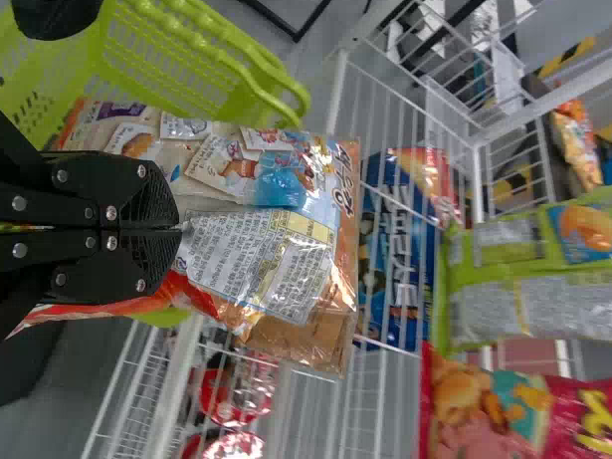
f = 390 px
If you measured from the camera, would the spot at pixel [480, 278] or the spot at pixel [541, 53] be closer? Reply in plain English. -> The spot at pixel [480, 278] is in front.
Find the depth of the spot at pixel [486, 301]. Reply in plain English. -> Looks like 37.3 centimetres.
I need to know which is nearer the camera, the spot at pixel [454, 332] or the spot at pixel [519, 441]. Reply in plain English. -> The nearer one is the spot at pixel [519, 441].
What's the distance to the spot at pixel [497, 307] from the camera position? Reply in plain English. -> Estimated at 36.4 centimetres.
